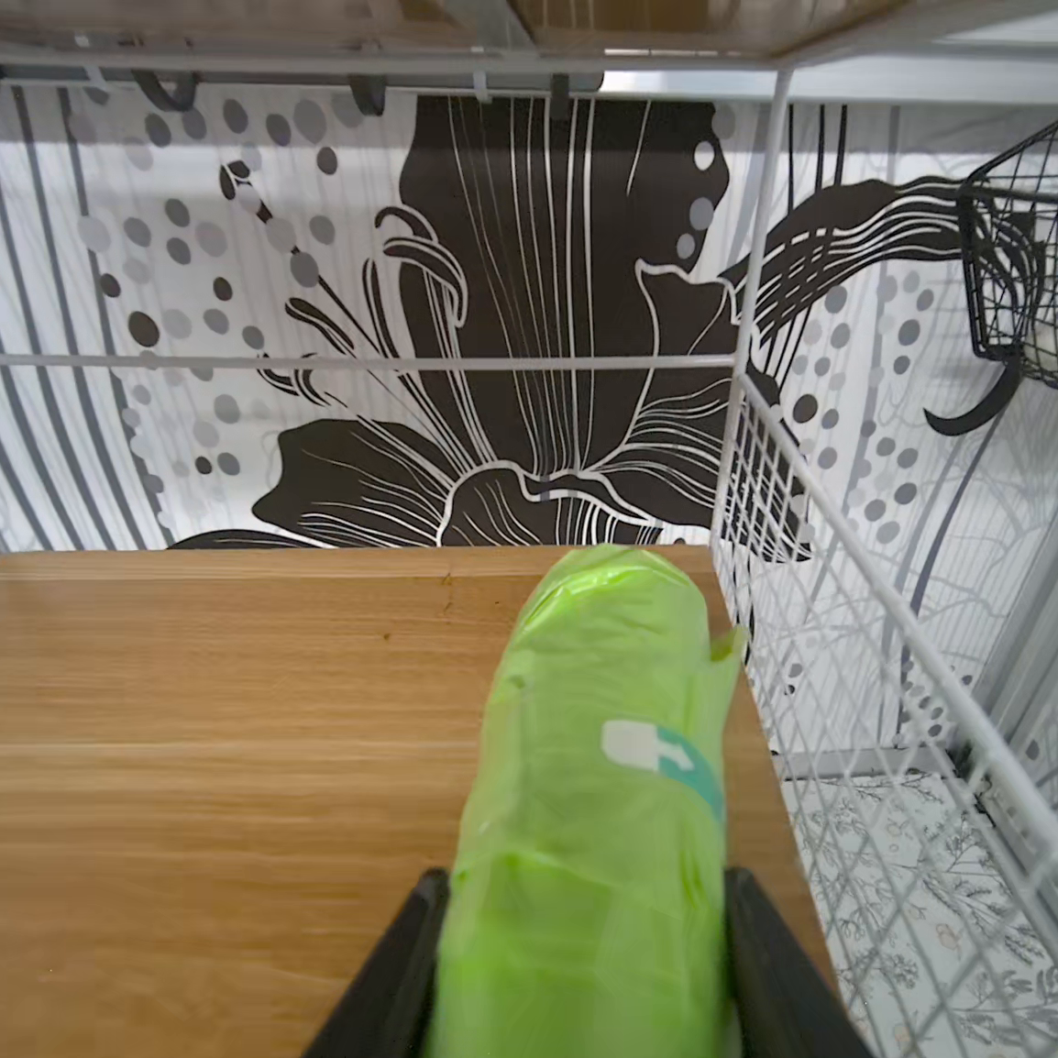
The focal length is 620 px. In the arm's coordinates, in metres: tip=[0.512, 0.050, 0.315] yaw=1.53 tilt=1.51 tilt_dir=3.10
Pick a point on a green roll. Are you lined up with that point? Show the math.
Green roll: at (591, 809)
Spot straight below the gripper: (589, 902)
Gap right in the image ≈ 0.000 m
Gap up in the image ≈ 0.005 m
Image right, in the arm's axes = (cos(yaw), sin(yaw)) = (cos(1.53), sin(1.53)) = (0.041, 0.999)
Image up, in the arm's axes = (-sin(yaw), cos(yaw)) = (-0.999, 0.041)
Move = gap right × image right + gap up × image up = 0.000 × (0.041, 0.999) + 0.005 × (-0.999, 0.041) = (-0.005, 0.000) m
Target = tip + move = (0.512, 0.050) + (-0.005, 0.000) = (0.507, 0.050) m
Distance to move = √((-0.005)² + 0.000²) = 0.005 m
Lined up (within 0.02 m)? 0.005 < 0.02, so yes
